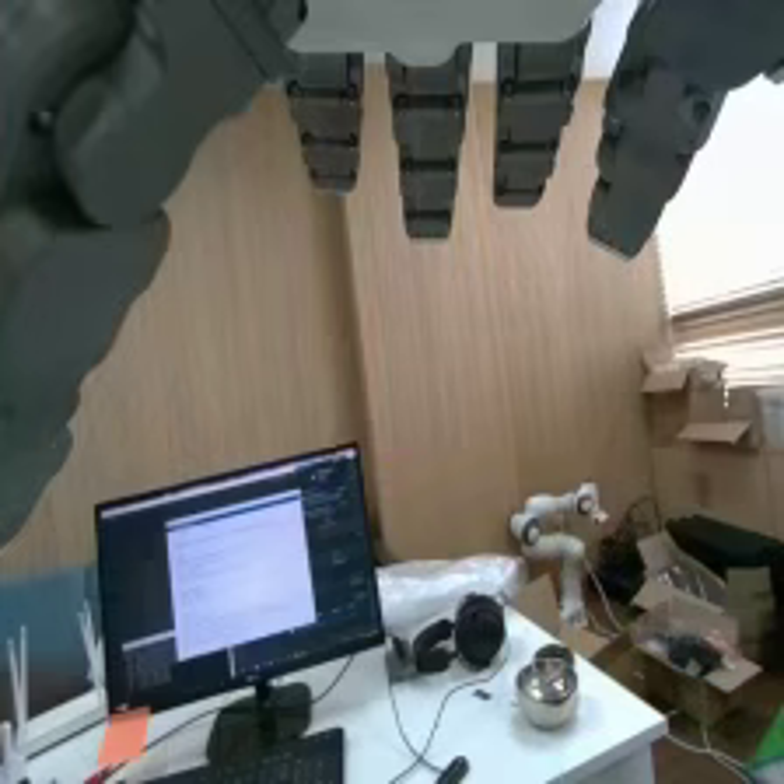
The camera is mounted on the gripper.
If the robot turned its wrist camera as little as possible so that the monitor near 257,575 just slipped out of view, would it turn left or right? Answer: right
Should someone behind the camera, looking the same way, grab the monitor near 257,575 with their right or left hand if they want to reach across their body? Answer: right
